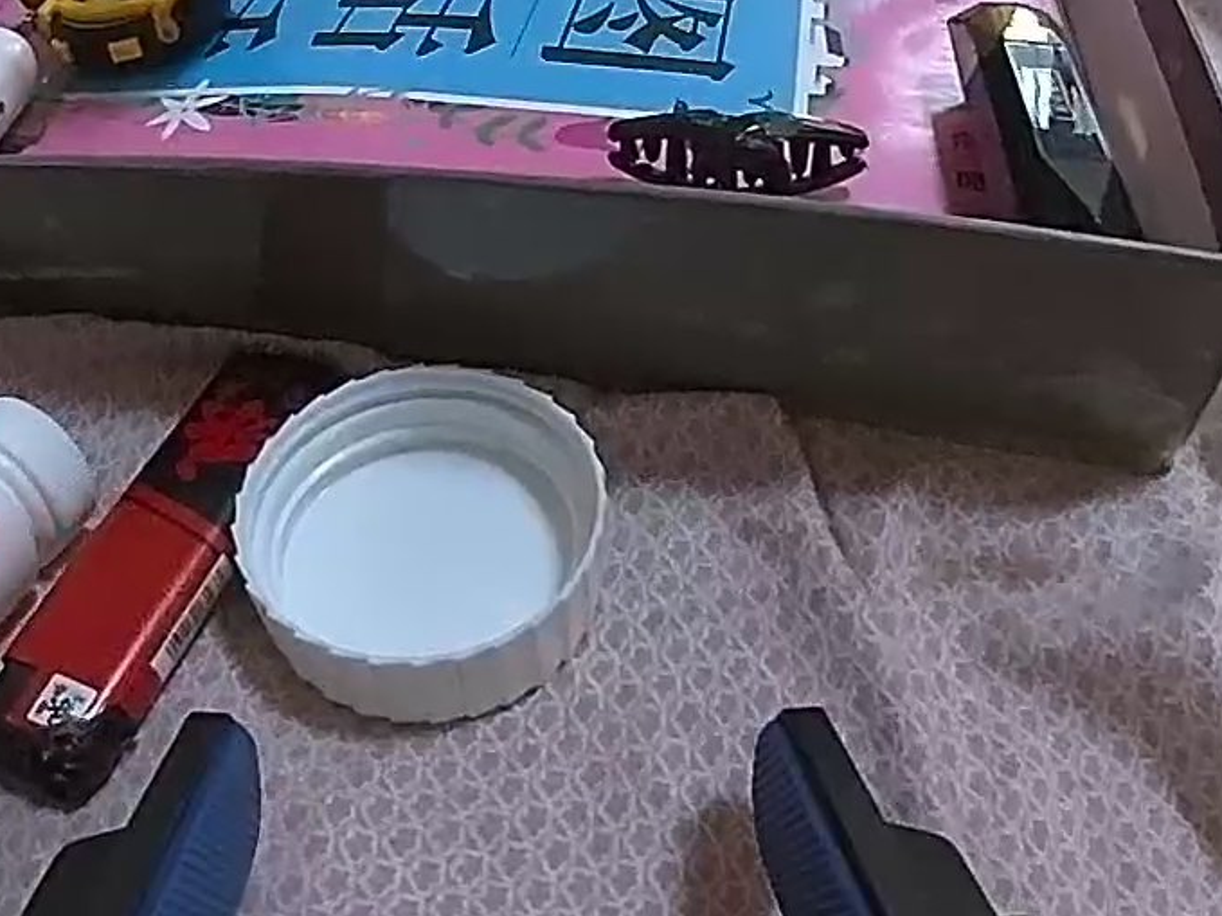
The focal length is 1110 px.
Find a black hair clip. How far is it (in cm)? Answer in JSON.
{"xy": [733, 143], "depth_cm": 16.8}
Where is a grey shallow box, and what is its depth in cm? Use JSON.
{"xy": [490, 288], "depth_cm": 15.8}
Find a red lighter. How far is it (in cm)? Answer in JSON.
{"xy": [139, 576], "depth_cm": 14.6}
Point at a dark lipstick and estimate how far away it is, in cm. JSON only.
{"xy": [1035, 137], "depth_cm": 15.1}
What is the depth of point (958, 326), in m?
0.141
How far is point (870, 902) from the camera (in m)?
0.084
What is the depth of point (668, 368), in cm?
16.3
